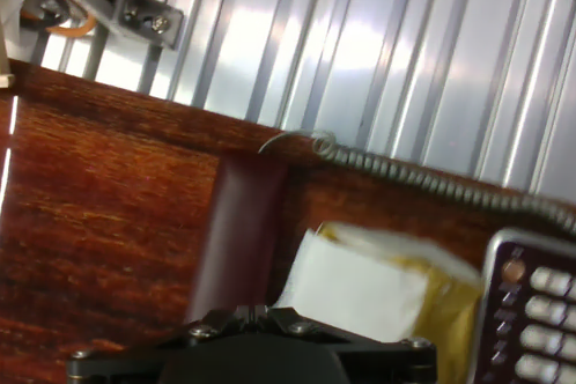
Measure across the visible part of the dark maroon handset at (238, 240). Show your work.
Real size ≈ 4.6 cm
Edge pixels: (203, 233), (273, 248)
Size in pixels = √((273 - 203)² + (248 - 233)²) = 72 px
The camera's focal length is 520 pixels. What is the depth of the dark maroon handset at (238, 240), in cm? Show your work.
Depth = focal length · real size / size in pixels = 520 · 4.6 / 72 = 33.2 cm
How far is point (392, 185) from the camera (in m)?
0.359
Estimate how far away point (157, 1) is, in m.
0.351
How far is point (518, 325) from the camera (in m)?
0.317
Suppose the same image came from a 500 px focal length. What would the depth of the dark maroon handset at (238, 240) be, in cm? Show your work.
Depth = focal length · real size / size in pixels = 500 · 4.6 / 72 = 31.9 cm
